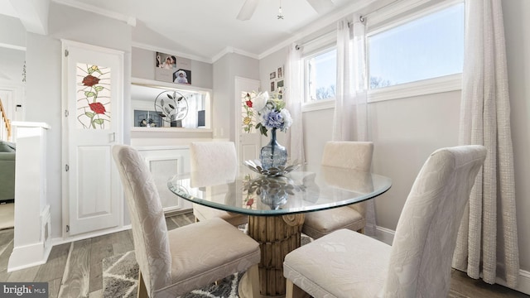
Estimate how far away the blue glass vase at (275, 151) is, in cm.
168.2
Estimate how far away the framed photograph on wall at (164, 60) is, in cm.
352.5
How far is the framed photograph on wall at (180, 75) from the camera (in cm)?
368.0
